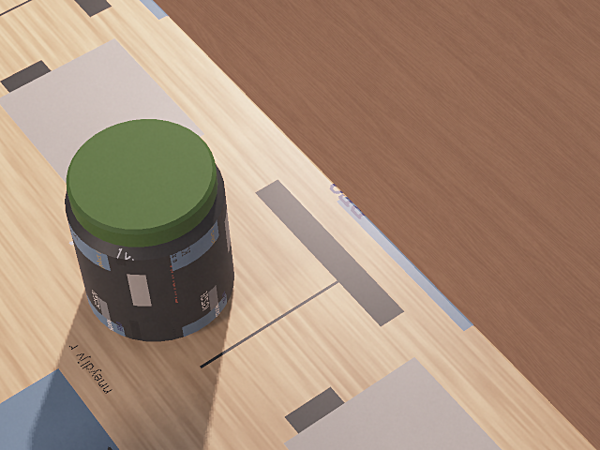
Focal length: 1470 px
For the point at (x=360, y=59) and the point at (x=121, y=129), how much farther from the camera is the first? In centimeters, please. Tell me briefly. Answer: Looks like 142.3 cm.
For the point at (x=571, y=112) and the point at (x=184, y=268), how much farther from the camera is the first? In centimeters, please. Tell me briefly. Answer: Looks like 135.8 cm.
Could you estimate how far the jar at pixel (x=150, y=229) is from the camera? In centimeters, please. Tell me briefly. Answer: Roughly 77.7 cm.
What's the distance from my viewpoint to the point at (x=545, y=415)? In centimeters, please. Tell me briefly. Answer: About 82.1 cm.
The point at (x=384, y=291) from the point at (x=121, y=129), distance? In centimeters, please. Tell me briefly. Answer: The distance is about 18.6 cm.
